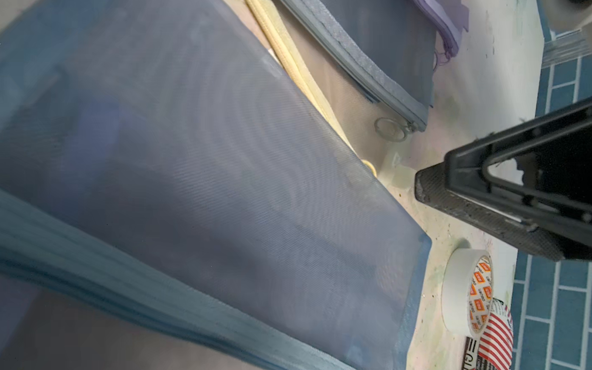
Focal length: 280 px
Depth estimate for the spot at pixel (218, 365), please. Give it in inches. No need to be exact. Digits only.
5

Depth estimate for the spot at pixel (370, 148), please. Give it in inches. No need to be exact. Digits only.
9

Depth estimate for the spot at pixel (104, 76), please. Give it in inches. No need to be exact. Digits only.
4

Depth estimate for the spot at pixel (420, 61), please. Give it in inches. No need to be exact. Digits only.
9

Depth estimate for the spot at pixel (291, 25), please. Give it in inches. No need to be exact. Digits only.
7

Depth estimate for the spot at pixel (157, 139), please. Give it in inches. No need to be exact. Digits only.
4

